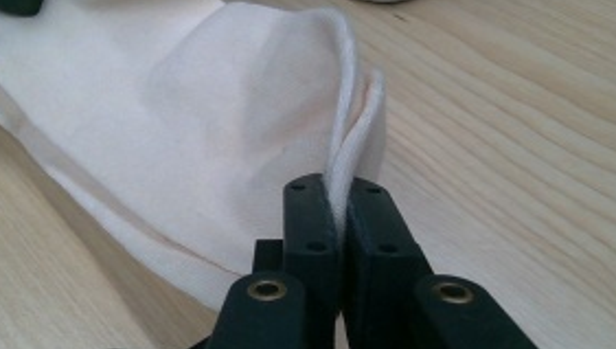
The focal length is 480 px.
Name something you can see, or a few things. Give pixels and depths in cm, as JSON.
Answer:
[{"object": "sock", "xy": [156, 102], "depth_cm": 15.7}]

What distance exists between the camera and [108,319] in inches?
5.15

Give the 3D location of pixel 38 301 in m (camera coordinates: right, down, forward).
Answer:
(-0.079, 0.037, 0.134)

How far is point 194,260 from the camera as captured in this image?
113 mm

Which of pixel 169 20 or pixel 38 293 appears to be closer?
pixel 38 293

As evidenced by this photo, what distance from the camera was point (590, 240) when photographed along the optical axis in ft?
0.471

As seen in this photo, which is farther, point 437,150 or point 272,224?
point 437,150

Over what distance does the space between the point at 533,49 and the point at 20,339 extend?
20.4 centimetres

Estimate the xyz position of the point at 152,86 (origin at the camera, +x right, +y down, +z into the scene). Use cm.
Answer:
(-5.3, -3.0, 16.1)

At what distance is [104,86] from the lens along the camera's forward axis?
0.162 metres

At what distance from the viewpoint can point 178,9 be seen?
0.175 m

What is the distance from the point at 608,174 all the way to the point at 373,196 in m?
0.107

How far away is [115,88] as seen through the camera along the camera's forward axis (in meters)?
0.162

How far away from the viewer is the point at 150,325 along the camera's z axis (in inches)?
5.10

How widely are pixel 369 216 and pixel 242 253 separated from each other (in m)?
0.038

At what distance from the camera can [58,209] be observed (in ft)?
0.497

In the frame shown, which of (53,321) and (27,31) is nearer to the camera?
(53,321)

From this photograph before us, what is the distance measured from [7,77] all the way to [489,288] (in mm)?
166
